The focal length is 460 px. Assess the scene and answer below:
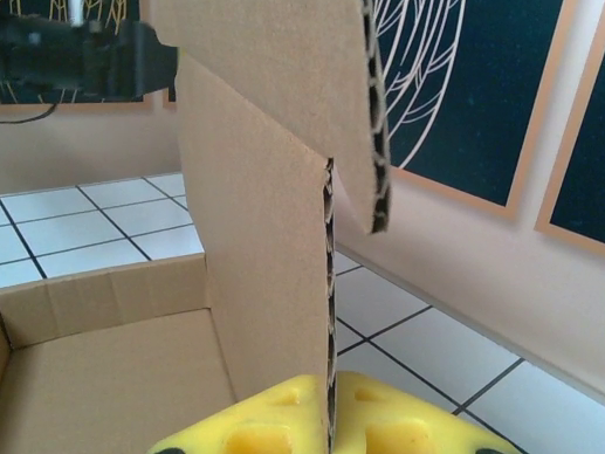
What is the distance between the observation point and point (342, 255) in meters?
0.56

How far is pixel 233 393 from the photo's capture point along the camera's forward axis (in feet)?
1.03

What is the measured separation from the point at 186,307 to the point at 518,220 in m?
0.31

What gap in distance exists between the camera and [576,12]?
358mm

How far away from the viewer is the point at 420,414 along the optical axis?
0.224ft

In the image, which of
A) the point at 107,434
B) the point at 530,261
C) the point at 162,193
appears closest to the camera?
the point at 107,434

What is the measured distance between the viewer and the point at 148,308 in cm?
38.6

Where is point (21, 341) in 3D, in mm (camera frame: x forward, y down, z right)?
(359, 88, -216)

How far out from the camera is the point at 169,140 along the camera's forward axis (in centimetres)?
83.6

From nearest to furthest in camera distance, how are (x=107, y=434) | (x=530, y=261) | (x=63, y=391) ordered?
1. (x=107, y=434)
2. (x=63, y=391)
3. (x=530, y=261)

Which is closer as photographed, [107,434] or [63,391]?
[107,434]

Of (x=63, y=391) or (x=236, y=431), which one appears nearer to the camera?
(x=236, y=431)

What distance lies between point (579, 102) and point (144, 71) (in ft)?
1.18

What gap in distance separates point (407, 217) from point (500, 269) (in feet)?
0.40

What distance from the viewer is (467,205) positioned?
46.6cm

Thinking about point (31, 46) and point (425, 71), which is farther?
point (425, 71)

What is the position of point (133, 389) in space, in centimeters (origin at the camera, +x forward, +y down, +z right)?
(32.1, 11.2, -11.6)

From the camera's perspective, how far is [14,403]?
0.31 metres

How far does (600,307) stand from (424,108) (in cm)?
25.3

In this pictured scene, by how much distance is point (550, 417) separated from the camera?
13.36 inches

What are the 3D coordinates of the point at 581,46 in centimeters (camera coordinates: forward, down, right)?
(36.0, -14.5, 22.3)

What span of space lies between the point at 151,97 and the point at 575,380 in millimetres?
727

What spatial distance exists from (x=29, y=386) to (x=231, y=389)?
139 millimetres
